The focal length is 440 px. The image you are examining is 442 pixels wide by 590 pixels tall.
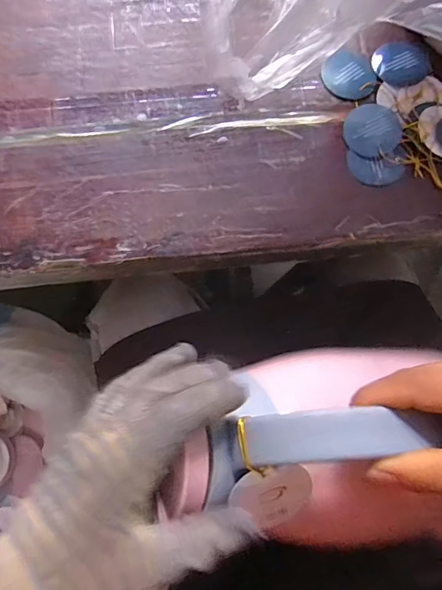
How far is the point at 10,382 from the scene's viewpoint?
0.572 meters

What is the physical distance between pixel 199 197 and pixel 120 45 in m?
0.175

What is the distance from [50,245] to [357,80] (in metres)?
0.329

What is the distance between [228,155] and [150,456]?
11.27 inches

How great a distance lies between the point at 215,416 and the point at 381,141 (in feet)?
1.038

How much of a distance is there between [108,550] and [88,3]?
47.6cm

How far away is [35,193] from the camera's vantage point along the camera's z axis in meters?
0.383

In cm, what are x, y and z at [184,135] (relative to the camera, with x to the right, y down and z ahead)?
(-3.5, -15.0, 40.5)

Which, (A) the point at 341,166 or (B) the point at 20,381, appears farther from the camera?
(B) the point at 20,381

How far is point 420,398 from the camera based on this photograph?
0.222 m

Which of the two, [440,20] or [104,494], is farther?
[440,20]

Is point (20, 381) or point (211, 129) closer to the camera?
point (211, 129)

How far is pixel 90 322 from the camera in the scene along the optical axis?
20.42 inches

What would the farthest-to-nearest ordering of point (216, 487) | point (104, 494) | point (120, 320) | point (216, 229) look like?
point (120, 320)
point (216, 229)
point (216, 487)
point (104, 494)

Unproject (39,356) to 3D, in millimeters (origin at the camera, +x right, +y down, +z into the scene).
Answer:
(-241, 82, 567)

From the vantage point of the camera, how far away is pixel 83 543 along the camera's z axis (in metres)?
0.195

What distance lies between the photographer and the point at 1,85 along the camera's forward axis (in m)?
0.396

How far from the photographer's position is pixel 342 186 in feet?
1.359

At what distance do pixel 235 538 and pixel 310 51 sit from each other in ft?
0.897

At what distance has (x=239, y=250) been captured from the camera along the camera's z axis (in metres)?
0.394

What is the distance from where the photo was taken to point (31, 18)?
16.36 inches

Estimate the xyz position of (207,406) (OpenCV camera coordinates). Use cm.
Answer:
(-0.7, 5.7, 22.4)

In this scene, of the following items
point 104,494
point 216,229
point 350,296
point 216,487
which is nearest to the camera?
point 104,494
